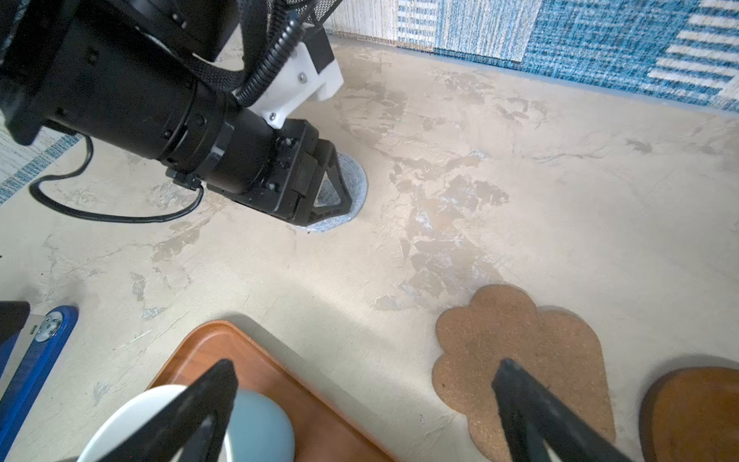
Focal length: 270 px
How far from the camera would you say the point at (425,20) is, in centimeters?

Approximately 40.3 centimeters.

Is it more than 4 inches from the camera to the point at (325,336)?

Yes

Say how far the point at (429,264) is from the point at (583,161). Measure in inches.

Best guess: 7.7 inches.

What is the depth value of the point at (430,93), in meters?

The depth is 0.363 meters.

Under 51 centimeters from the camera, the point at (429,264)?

Yes

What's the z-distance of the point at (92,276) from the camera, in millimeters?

306 millimeters.

